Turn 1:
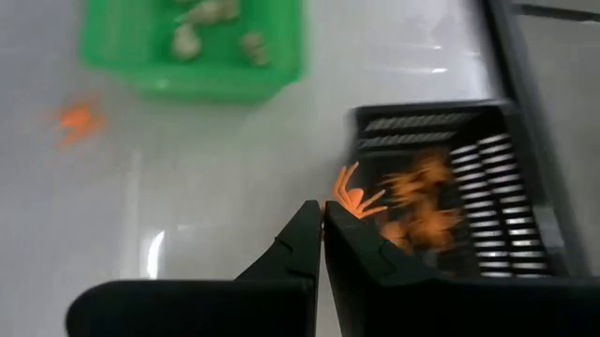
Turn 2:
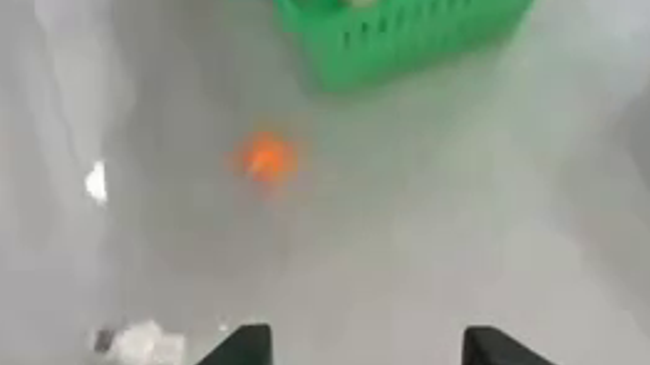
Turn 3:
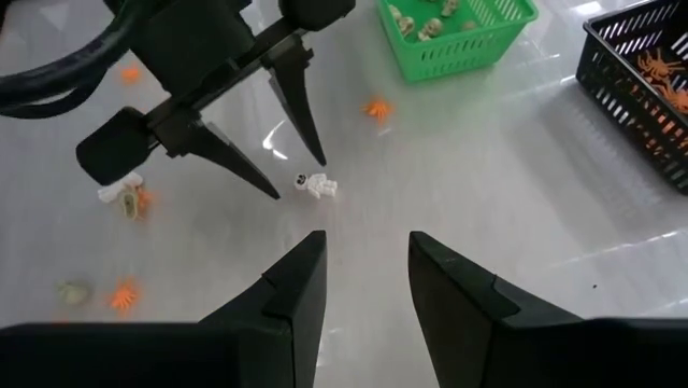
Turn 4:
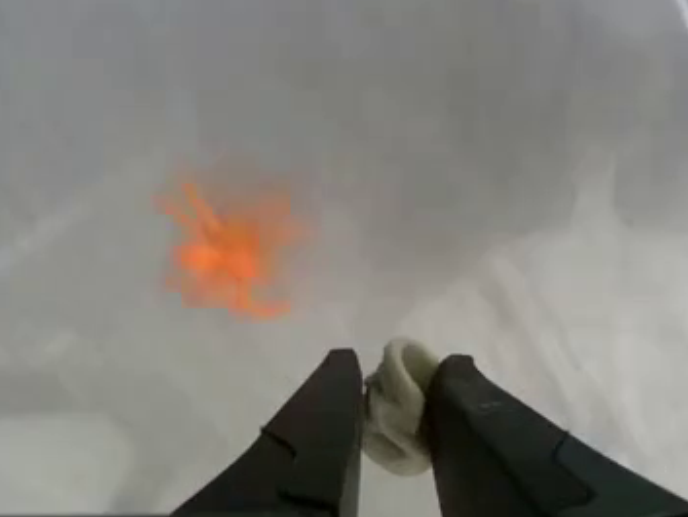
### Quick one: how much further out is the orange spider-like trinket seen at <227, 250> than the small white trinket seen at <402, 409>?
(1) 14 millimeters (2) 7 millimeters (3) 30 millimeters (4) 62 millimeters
(3) 30 millimeters

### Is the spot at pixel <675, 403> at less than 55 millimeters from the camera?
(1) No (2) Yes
(1) No

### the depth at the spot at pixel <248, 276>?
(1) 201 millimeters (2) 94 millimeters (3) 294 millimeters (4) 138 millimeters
(4) 138 millimeters

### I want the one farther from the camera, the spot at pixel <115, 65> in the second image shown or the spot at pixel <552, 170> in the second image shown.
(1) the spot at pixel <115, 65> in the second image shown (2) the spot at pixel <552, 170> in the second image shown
(1) the spot at pixel <115, 65> in the second image shown

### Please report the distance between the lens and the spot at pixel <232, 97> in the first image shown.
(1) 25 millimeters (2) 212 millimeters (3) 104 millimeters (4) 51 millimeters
(2) 212 millimeters

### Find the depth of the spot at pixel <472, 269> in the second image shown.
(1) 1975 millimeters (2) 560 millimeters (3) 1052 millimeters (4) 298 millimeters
(4) 298 millimeters

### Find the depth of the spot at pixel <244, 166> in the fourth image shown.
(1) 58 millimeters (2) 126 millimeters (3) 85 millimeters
(2) 126 millimeters

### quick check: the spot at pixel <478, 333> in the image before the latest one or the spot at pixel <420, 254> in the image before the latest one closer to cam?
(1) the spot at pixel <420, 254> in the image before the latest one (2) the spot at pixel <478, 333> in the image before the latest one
(2) the spot at pixel <478, 333> in the image before the latest one

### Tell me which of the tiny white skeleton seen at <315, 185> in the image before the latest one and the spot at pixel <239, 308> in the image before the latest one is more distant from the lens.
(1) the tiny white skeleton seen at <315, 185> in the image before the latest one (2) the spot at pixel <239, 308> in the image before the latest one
(1) the tiny white skeleton seen at <315, 185> in the image before the latest one

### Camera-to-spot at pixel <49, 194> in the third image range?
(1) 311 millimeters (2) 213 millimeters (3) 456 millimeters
(1) 311 millimeters

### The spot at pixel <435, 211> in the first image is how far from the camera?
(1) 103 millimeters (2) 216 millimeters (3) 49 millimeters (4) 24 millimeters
(2) 216 millimeters

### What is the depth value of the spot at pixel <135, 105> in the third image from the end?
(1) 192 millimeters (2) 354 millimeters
(2) 354 millimeters

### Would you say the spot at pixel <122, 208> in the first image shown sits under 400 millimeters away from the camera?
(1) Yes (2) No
(1) Yes

